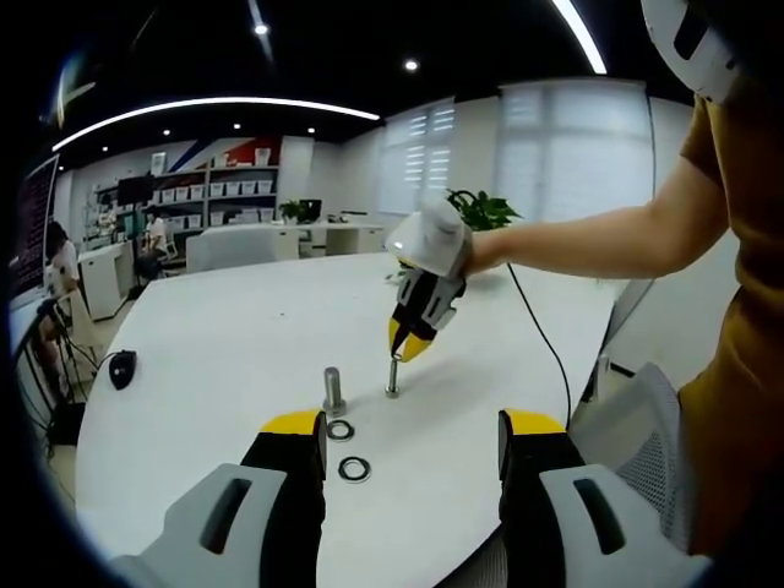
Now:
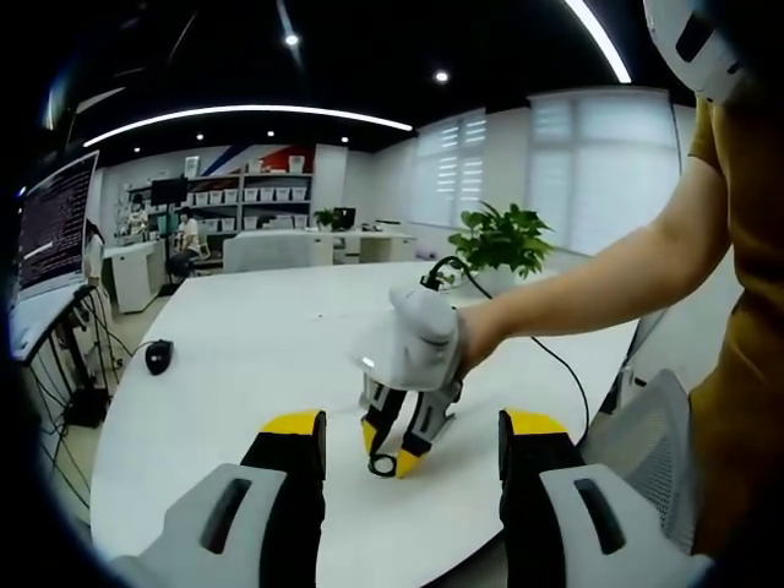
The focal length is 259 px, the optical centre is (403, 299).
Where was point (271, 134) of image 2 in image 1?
[237, 126]
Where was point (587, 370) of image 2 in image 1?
[569, 357]
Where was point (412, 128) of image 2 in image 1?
[379, 117]
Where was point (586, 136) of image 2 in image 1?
[557, 125]
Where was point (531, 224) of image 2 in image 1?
[499, 212]
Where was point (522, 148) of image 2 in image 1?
[491, 137]
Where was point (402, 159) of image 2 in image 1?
[369, 149]
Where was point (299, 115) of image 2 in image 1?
[266, 107]
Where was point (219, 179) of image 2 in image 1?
[186, 175]
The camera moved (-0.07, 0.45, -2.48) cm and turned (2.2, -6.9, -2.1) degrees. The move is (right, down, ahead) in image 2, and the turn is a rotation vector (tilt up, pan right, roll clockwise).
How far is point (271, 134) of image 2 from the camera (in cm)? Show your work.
Match in image 1: (237, 126)
Lens distortion: too large to triangulate
Depth by eye ≈ 341.7 cm
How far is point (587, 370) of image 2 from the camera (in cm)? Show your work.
Match in image 1: (569, 357)
Lens distortion: too large to triangulate
Depth by eye ≈ 46.3 cm
